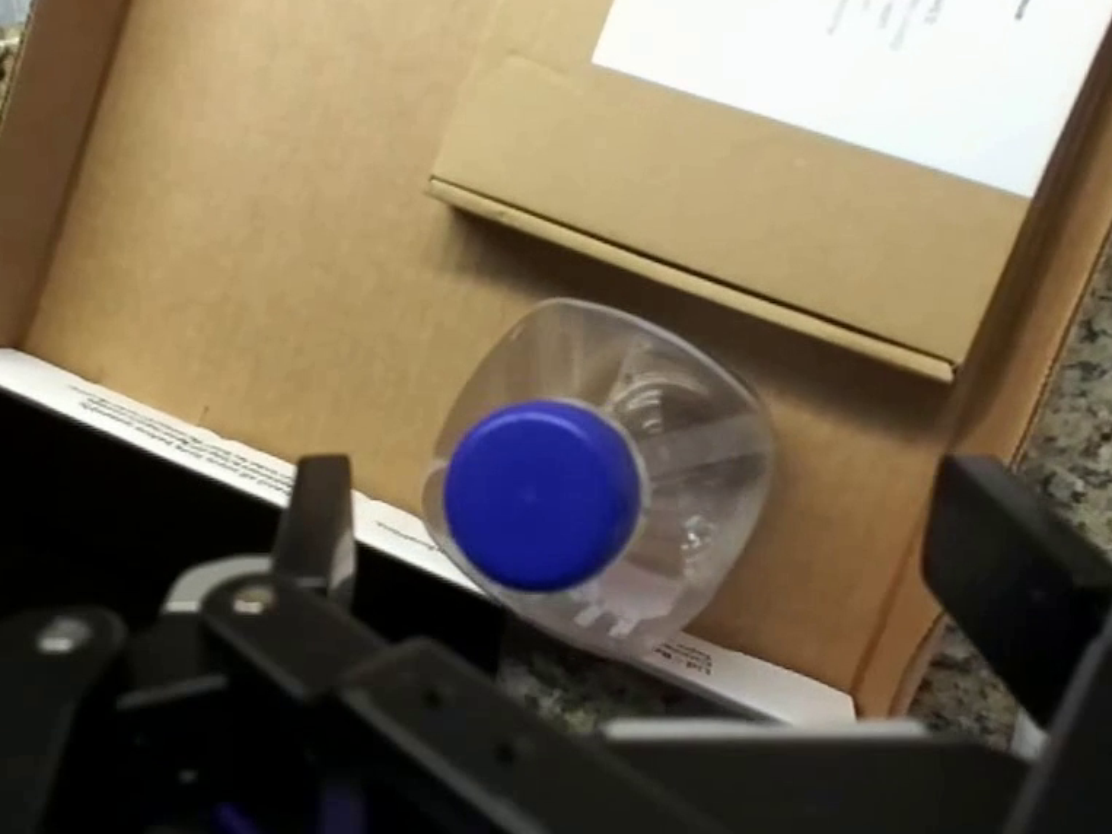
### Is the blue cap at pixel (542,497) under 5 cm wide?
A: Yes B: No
A

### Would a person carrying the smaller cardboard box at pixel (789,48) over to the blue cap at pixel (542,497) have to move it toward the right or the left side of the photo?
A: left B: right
A

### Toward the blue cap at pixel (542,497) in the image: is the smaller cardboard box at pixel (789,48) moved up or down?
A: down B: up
A

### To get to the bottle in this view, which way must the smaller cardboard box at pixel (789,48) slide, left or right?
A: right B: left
B

